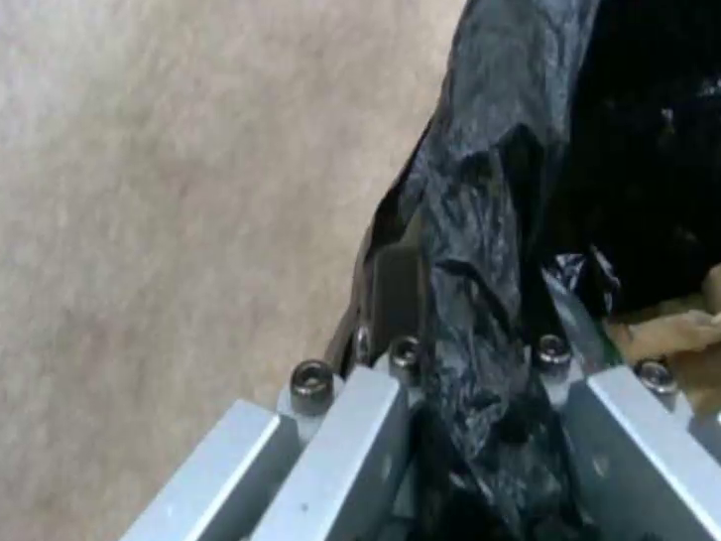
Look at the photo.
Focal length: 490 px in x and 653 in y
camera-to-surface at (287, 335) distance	37 cm
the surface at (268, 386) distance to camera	36 cm
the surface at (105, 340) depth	35 cm
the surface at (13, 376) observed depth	34 cm
